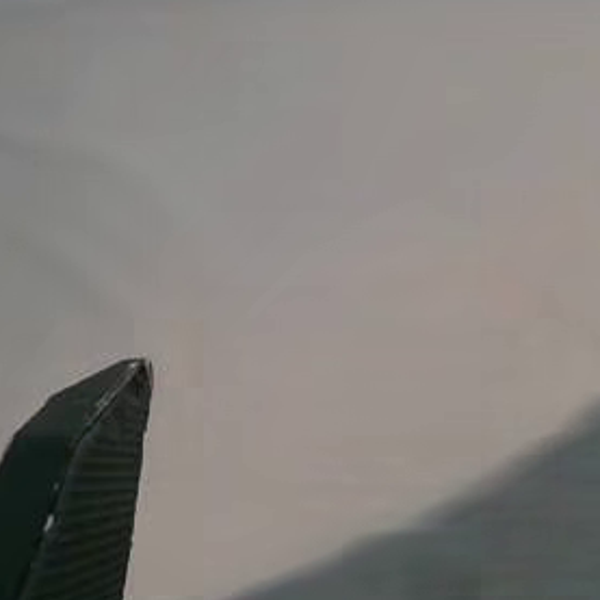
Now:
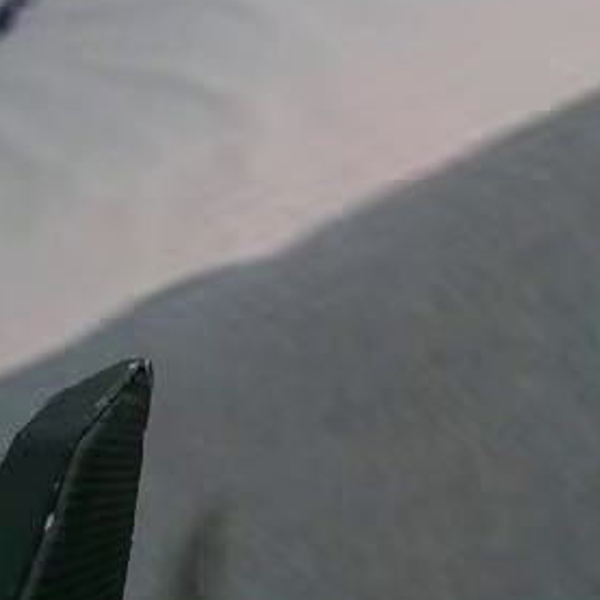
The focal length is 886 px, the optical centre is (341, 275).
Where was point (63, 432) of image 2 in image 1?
on the gripper
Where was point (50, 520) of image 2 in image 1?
on the gripper
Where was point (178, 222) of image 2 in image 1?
hidden
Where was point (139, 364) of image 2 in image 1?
on the gripper
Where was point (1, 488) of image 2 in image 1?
on the gripper
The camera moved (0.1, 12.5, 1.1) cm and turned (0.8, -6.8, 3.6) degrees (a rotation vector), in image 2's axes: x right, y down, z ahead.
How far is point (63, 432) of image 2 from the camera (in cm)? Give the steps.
Same point in image 1: it moves with the camera, so can't triangulate
Estimated depth: about 9.0 cm
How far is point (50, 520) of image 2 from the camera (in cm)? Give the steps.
Same point in image 1: it moves with the camera, so can't triangulate
Estimated depth: about 7.8 cm
